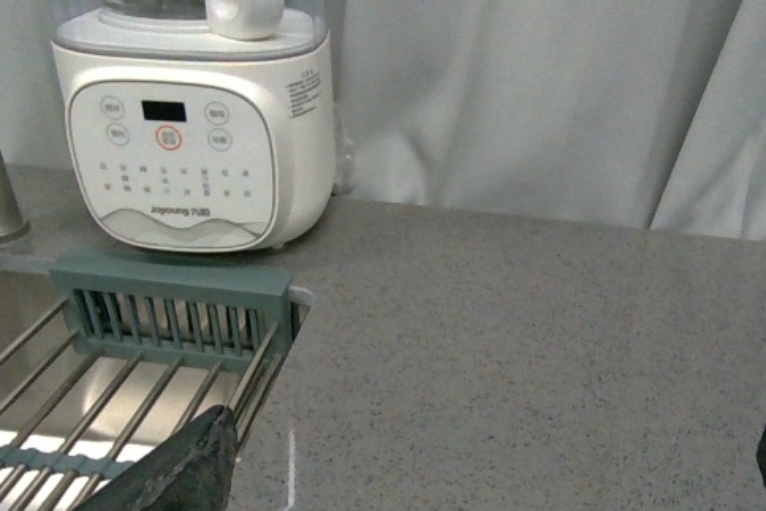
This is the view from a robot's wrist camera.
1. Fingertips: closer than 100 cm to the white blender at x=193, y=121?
Yes
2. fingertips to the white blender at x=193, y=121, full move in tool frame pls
Left: 18.2 cm, then down: 4.0 cm, then forward: 38.2 cm
